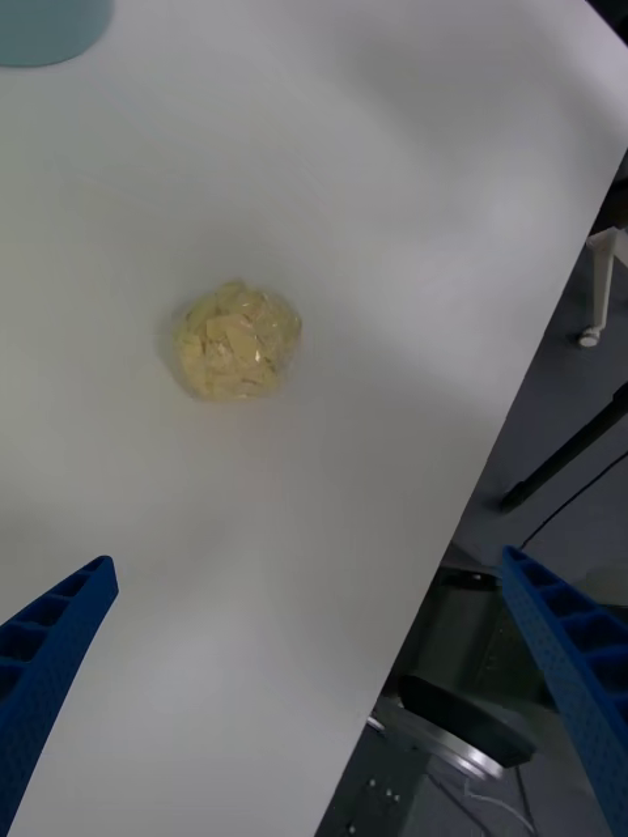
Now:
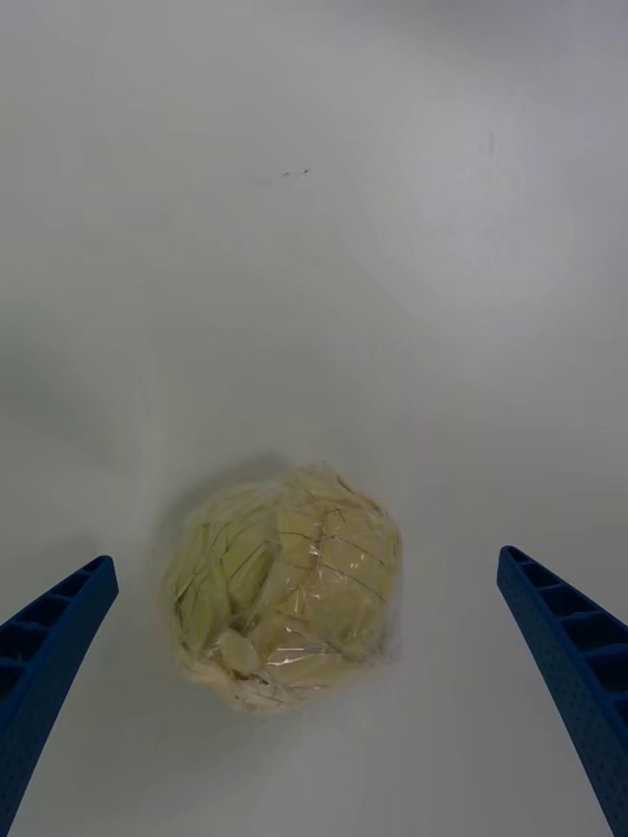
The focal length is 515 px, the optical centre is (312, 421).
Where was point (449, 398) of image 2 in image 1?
[348, 303]
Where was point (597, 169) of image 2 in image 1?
[467, 217]
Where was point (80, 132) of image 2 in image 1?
[179, 106]
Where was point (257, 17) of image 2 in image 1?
[289, 80]
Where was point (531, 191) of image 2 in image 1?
[424, 215]
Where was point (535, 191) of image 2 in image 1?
[426, 216]
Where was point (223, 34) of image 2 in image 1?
[268, 82]
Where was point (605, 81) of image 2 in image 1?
[483, 174]
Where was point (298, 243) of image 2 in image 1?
[283, 199]
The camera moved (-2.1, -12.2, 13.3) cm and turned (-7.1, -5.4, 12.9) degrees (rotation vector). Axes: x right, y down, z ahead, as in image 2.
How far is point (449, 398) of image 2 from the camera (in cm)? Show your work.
In image 1: (348, 303)
Lens distortion: small
With the camera's turn undone = (348, 303) rotated by (7.1, 5.4, -12.9) degrees = (363, 222)
Parallax in y = 222 - 398 = -176 px
Pixels from centre = 222 - 421 = -199 px
Depth = (focal length * move down - pixels from centre * move ahead) / parallax = (515 * (-12.2) - (-199) * 13.3) / (-176) = (-6283 - (-2646.7)) / (-176) = -3636.3 / (-176) = 20.7 cm
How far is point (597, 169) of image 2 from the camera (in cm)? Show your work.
In image 1: (467, 217)
Lens distortion: small
With the camera's turn undone = (467, 217) rotated by (7.1, 5.4, -12.9) degrees = (471, 93)
Parallax in x = 471 - 597 = -126 px
Pixels from centre = 471 - 312 = 159 px
Depth = (focal length * move right - pixels from centre * move ahead) / parallax = (515 * (-2.1) - 159 * 13.3) / (-126) = (-1081.5 - 2114.7) / (-126) = -3196.2 / (-126) = 25.4 cm
